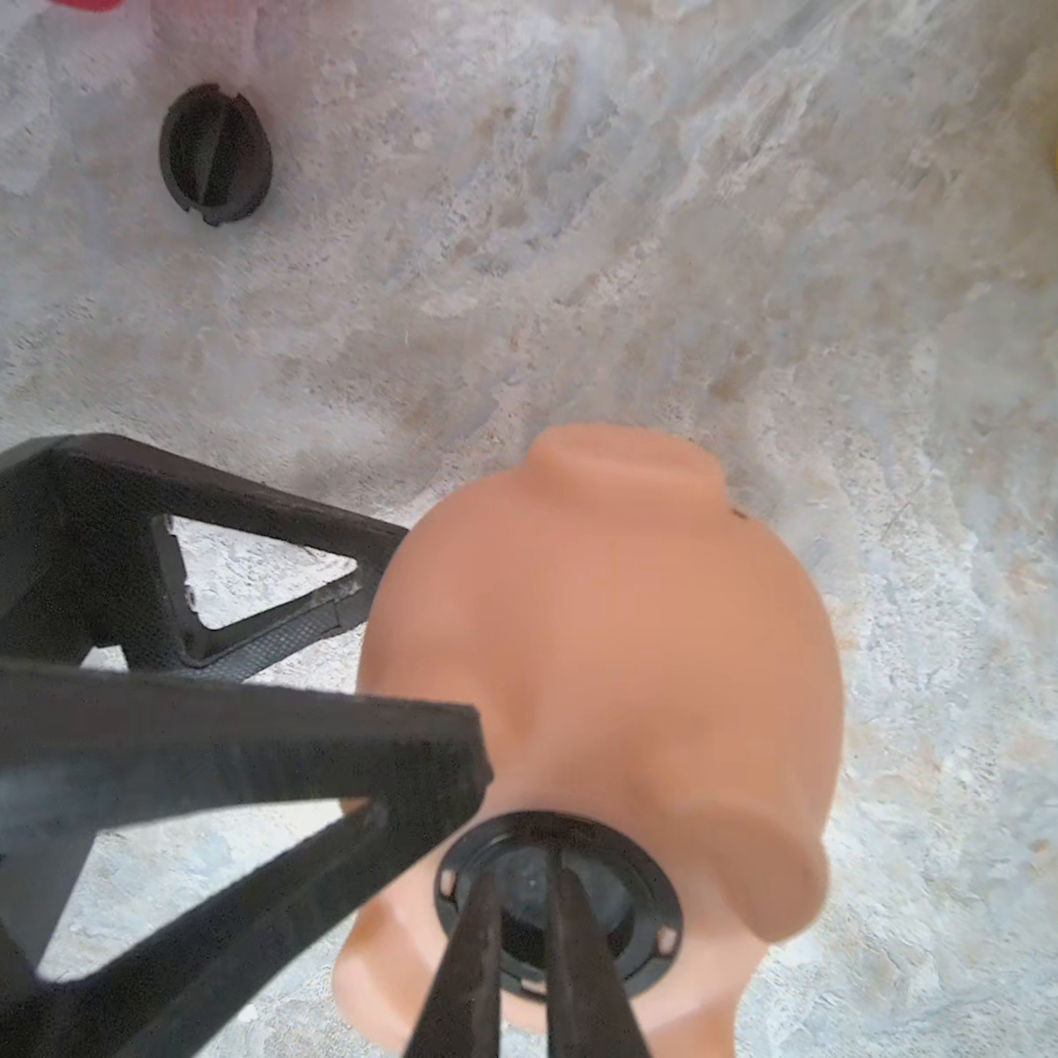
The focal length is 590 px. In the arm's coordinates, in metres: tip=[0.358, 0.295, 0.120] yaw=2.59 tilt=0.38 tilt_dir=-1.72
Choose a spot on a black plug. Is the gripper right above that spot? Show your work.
Black plug: at (634, 904)
Spot straight below the gripper: (528, 886)
Gap right in the image ≈ 0.016 m
Gap up in the image ≈ -0.002 m
Image right, in the arm's axes = (cos(yaw), sin(yaw)) = (cos(2.59), sin(2.59)) = (-0.852, 0.524)
Image up, in the arm's axes = (-sin(yaw), cos(yaw)) = (-0.524, -0.852)
Move = gap right × image right + gap up × image up = 0.016 × (-0.852, 0.524) + (-0.002) × (-0.524, -0.852) = (-0.013, 0.010) m
Goal = tip + move = (0.358, 0.295) + (-0.013, 0.010) = (0.345, 0.305) m
Distance to move = √((-0.013)² + 0.010²) = 0.016 m
Lined up (within 0.02 m)? 0.016 < 0.02, so yes
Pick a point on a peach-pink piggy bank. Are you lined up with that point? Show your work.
Peach-pink piggy bank: at (621, 595)
Spot straight below the gripper: (528, 886)
Gap right in the image ≈ 0.014 m
Gap up in the image ≈ 0.045 m
Image right, in the arm's axes = (cos(yaw), sin(yaw)) = (cos(2.59), sin(2.59)) = (-0.852, 0.524)
Image up, in the arm's axes = (-sin(yaw), cos(yaw)) = (-0.524, -0.852)
Move = gap right × image right + gap up × image up = 0.014 × (-0.852, 0.524) + 0.045 × (-0.524, -0.852) = (-0.036, -0.031) m
Goal = tip + move = (0.358, 0.295) + (-0.036, -0.031) = (0.322, 0.264) m
Distance to move = √((-0.036)² + (-0.031)²) = 0.048 m
Lined up (within 0.02 m)? 0.048 ≥ 0.02, so no
